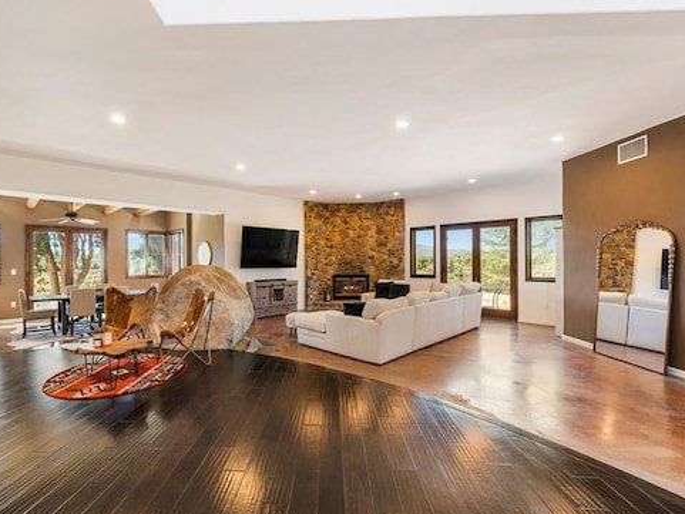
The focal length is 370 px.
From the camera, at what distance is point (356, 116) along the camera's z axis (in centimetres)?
412

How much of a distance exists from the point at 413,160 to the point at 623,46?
10.7ft

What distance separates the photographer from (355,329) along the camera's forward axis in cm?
515

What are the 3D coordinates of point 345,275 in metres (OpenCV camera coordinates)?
(-0.01, 0.53, 10.59)

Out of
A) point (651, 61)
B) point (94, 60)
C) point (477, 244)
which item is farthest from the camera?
point (477, 244)

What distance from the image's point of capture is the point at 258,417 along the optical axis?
9.81ft

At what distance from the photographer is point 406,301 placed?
5701 mm

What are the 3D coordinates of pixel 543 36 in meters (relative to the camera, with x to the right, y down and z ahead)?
(1.36, -1.53, 2.75)

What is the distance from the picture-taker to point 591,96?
3.99 m

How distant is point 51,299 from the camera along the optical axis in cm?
634

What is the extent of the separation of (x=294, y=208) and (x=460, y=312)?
5.02m

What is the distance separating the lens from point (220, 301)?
5.77 metres

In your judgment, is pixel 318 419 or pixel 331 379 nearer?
pixel 318 419

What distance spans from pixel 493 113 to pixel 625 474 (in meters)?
3.39

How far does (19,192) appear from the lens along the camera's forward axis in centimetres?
521

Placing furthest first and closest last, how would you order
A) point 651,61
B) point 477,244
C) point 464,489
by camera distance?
point 477,244
point 651,61
point 464,489

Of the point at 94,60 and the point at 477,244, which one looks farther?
the point at 477,244

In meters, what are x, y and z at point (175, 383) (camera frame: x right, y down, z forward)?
(-1.81, 1.36, 3.73)

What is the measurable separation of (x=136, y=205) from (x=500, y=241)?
7976 millimetres

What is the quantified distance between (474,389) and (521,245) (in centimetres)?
539

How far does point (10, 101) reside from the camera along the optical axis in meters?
3.26

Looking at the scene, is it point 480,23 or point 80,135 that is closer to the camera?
point 480,23

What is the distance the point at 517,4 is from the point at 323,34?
3.96 ft
